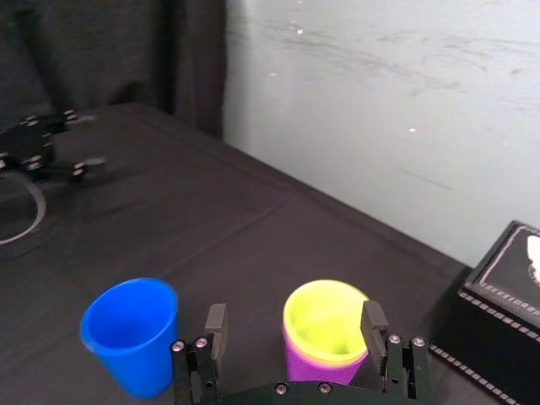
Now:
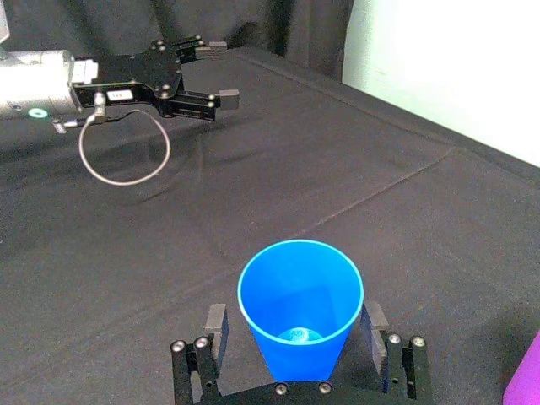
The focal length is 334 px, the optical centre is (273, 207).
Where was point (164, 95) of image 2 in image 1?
[33, 166]
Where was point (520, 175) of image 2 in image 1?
[335, 213]
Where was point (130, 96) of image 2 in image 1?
[3, 165]
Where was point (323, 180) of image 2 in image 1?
[188, 226]
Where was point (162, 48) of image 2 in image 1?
[33, 123]
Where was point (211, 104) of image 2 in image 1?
[78, 171]
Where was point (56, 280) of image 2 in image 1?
out of view
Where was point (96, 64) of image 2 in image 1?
out of view
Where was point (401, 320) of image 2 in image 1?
[232, 331]
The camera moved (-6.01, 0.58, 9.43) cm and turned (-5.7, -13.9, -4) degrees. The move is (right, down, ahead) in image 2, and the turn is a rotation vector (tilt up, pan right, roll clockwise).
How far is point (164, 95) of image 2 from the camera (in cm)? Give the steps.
In image 1: (33, 166)
Lens distortion: small
Without the rotation = (33, 166) rotated by (5.7, 13.9, 4) degrees = (140, 127)
Parallax in y = 127 - 95 = 32 px
Pixels from centre = 127 - 207 = -80 px
Depth = (focal length * move down - pixels from centre * move ahead) / parallax = (334 * 0.58 - (-80) * 9.43) / 32 = (193.72 - (-754.4)) / 32 = 948.12 / 32 = 29.6 cm
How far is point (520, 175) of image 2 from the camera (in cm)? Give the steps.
In image 1: (335, 213)
Lens distortion: small
Without the rotation = (335, 213) rotated by (5.7, 13.9, 4) degrees = (425, 186)
Parallax in x = 425 - 520 = -95 px
Pixels from centre = 425 - 273 = 152 px
Depth = (focal length * move right - pixels from centre * move ahead) / parallax = (334 * (-6.01) - 152 * 9.43) / (-95) = (-2007.34 - 1433.36) / (-95) = -3440.7 / (-95) = 36.2 cm
